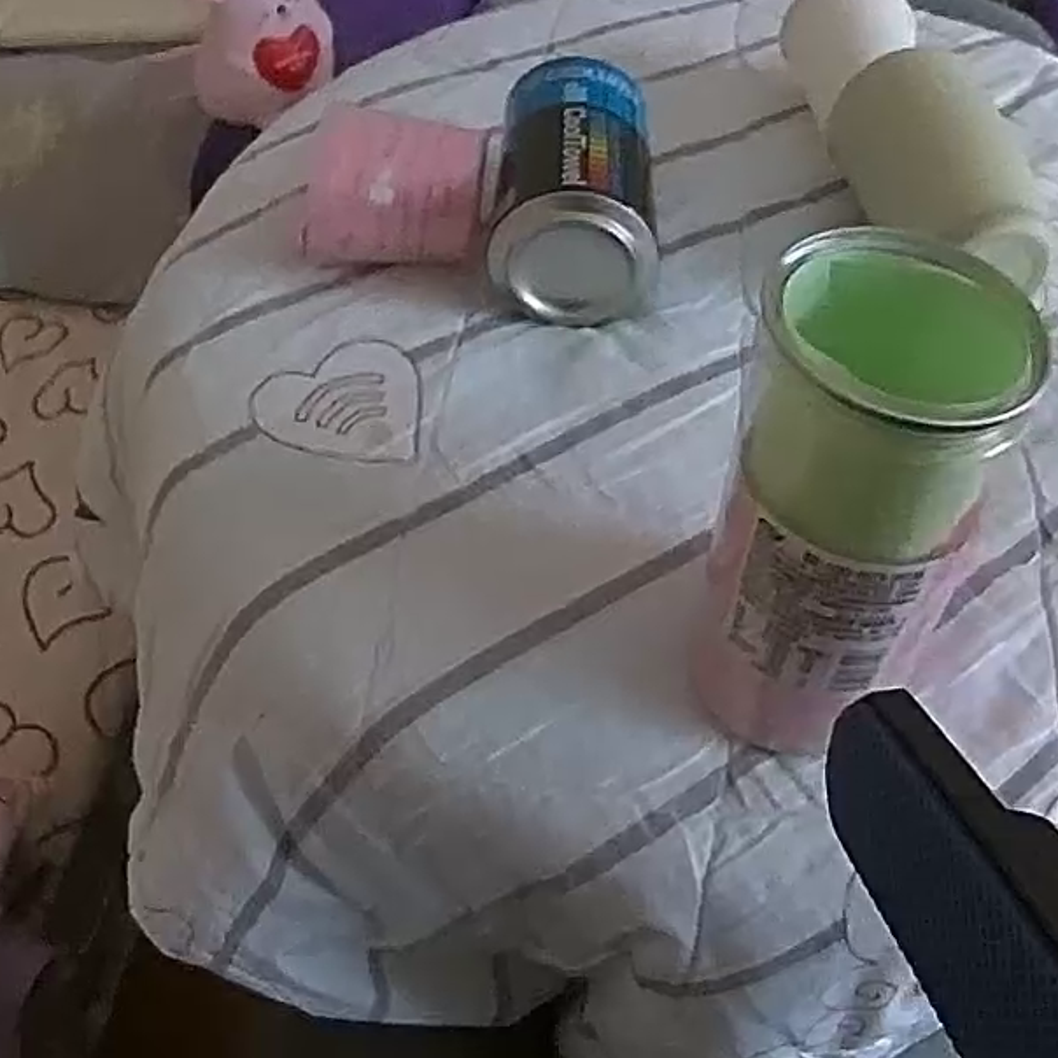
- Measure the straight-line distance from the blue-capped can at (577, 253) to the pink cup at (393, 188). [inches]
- 3.1 inches
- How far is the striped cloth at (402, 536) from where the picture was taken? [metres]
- 0.346 metres
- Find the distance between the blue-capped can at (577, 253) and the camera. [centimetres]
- 38.6 centimetres
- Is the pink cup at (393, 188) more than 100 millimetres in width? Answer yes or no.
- no
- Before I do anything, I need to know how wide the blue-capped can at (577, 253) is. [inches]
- 2.2 inches
